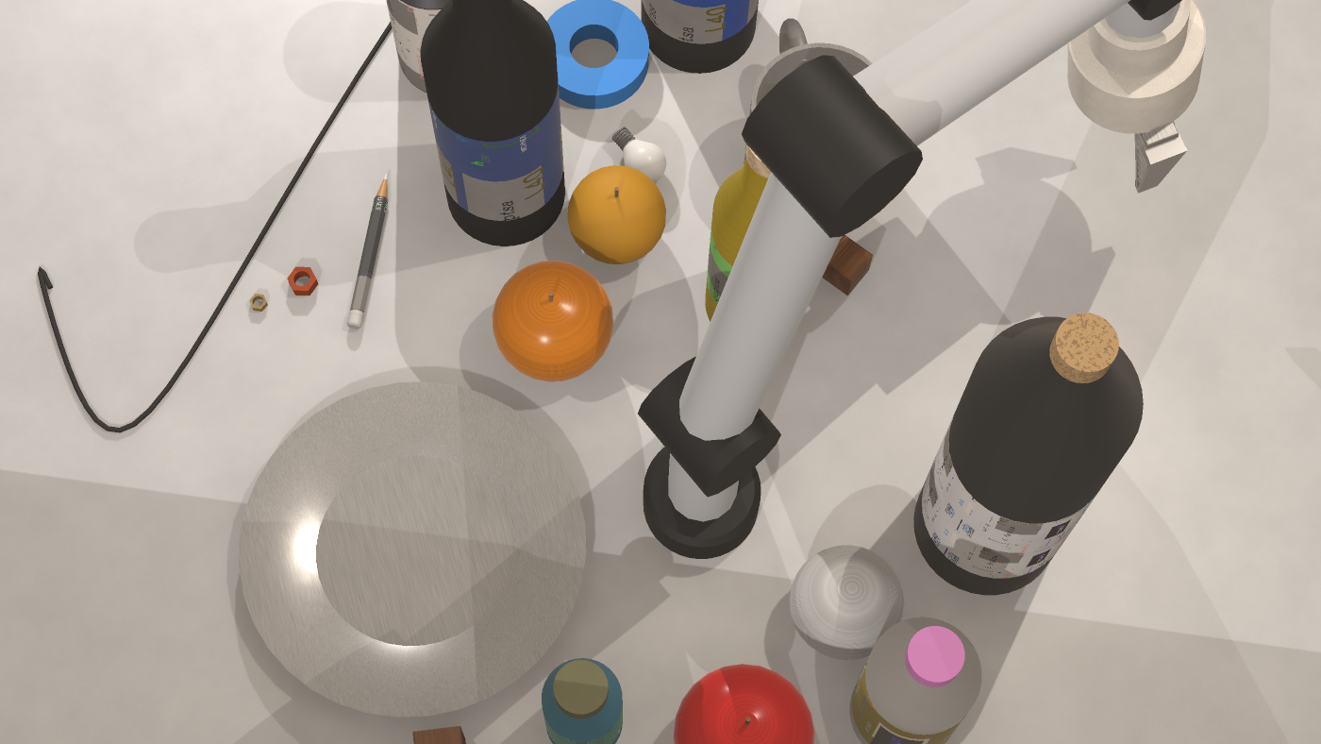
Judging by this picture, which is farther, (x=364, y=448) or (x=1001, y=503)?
(x=364, y=448)

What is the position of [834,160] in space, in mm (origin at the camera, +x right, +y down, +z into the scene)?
(73, -88, 907)

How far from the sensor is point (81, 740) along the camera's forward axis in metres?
1.266

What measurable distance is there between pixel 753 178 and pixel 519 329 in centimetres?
19.8

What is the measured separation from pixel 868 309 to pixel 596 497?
0.690 ft

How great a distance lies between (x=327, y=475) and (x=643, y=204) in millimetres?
253

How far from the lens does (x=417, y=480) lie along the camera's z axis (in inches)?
51.92

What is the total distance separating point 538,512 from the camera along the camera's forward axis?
4.285ft

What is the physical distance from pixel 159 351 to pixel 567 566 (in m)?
0.292

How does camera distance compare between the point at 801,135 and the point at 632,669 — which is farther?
the point at 632,669

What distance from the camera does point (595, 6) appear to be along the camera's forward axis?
1.416 metres

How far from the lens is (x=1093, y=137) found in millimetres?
1409

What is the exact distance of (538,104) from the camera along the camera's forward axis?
1.219 metres

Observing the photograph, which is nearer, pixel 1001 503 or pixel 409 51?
pixel 1001 503

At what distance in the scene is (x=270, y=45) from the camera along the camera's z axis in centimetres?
142.4

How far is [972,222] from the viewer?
4.551 ft

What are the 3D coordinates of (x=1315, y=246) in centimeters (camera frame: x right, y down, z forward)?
(41.8, -8.0, 138.4)
